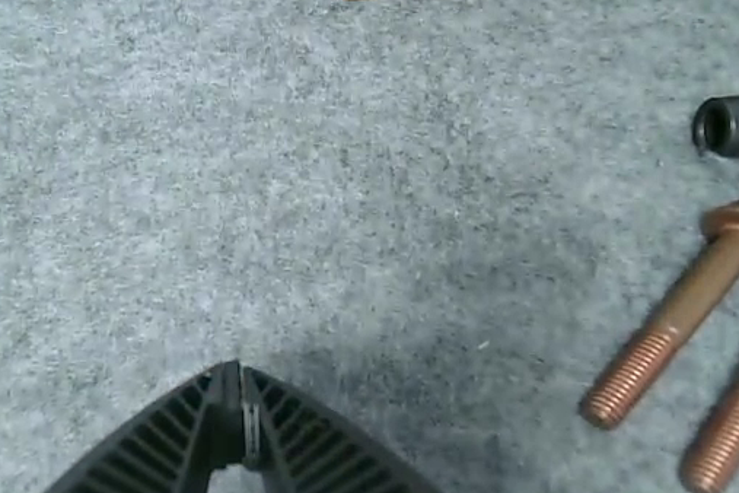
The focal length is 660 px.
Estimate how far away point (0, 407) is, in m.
0.170
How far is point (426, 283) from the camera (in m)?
0.181
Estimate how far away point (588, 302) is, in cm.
17.8
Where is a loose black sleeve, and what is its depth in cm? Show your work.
Location: (725, 124)
Opposite edges: (720, 96), (720, 156)
Size in the image = 156 - 96 = 60 px
Actual size ~ 1.7 cm
Distance from the camera = focal length * actual size / size in the image = 660 * 1.7 / 60 = 18.7 cm
